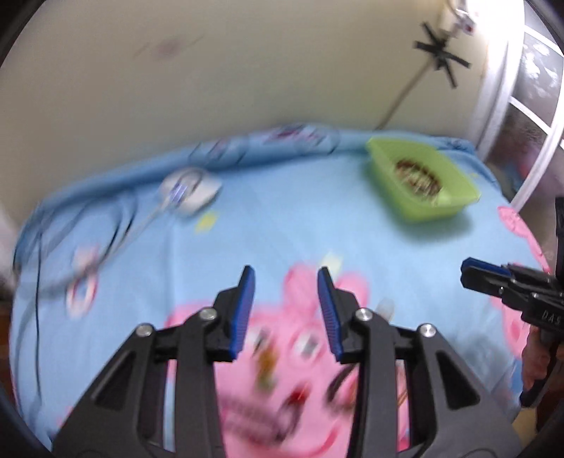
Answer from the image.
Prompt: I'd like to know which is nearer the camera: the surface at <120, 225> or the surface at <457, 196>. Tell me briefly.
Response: The closer one is the surface at <120, 225>.

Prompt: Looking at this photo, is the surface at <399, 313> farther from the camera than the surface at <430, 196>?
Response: No.

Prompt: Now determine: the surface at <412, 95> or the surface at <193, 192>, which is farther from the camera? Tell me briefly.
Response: Farther: the surface at <412, 95>

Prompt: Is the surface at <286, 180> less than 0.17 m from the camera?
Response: No.

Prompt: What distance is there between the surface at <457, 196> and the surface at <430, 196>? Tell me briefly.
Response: Around 0.061 m, point to point.

